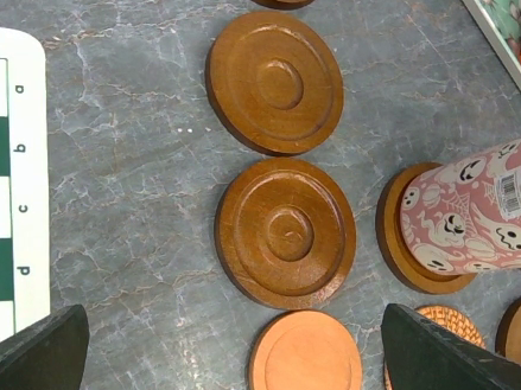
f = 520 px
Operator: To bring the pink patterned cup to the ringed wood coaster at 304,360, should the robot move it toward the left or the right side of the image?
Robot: left
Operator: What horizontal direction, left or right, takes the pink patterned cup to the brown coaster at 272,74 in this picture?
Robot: left
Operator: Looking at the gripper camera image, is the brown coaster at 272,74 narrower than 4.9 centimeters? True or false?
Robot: false
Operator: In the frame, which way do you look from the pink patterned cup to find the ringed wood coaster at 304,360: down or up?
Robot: down
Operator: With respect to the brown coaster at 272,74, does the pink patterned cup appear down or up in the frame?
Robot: down
